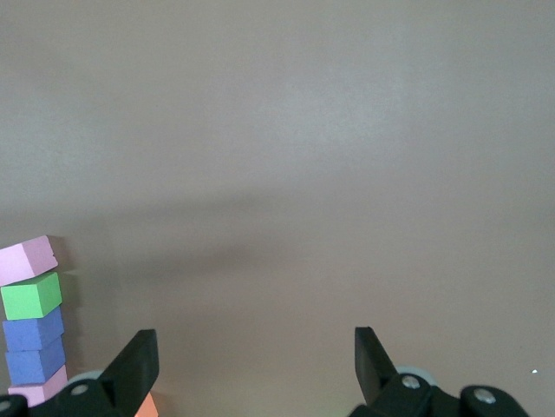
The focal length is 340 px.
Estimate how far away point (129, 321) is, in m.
0.633
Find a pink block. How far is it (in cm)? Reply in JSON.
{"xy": [28, 259], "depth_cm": 55.0}
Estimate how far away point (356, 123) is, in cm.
57.2
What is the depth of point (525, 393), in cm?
65.4
